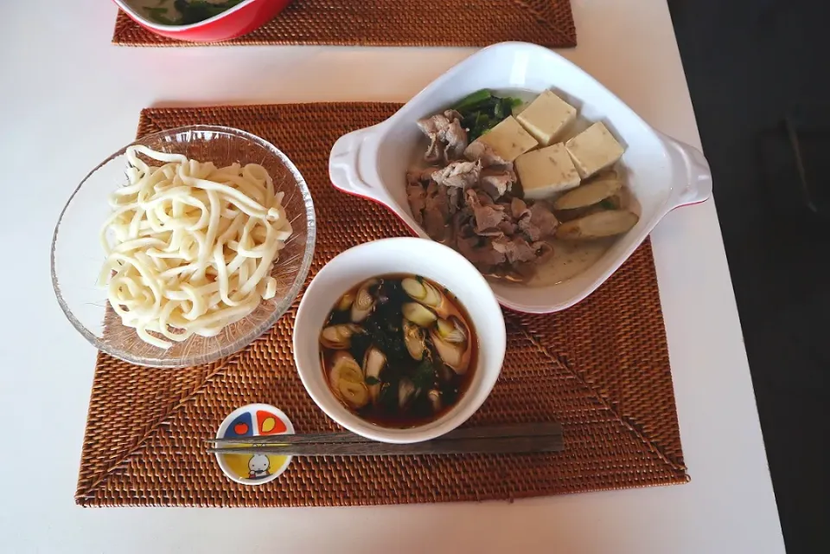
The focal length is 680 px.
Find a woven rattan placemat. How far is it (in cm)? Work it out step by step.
Position in the image: (534, 380)
Edge pixels: (98, 371), (668, 384)
Size in the image = √((668 − 98)² + (384 − 371)²) = 570 px
True size ≈ 38.8 cm
Depth = focal length × true size / size in the image = 680 × 38.8 / 570 = 46.3 cm
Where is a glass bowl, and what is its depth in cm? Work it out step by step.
Position in the image: (90, 253)
Edge pixels: (59, 302), (308, 188)
Size in the image = √((308 − 59)² + (302 − 188)²) = 274 px
True size ≈ 18.4 cm
Depth = focal length × true size / size in the image = 680 × 18.4 / 274 = 45.7 cm
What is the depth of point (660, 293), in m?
0.502
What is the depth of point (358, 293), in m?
0.439
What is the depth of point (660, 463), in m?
0.455
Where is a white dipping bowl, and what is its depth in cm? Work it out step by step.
Position in the image: (387, 264)
Edge pixels: (294, 325), (503, 328)
Size in the image = √((503 − 294)² + (328 − 325)²) = 209 px
True size ≈ 12.6 cm
Depth = focal length × true size / size in the image = 680 × 12.6 / 209 = 41.0 cm
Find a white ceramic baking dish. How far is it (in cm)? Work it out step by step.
Position in the image: (536, 74)
Edge pixels: (339, 138), (710, 185)
Size in the image = √((710 − 339)² + (185 − 138)²) = 374 px
True size ≈ 26.5 cm
Depth = focal length × true size / size in the image = 680 × 26.5 / 374 = 48.2 cm
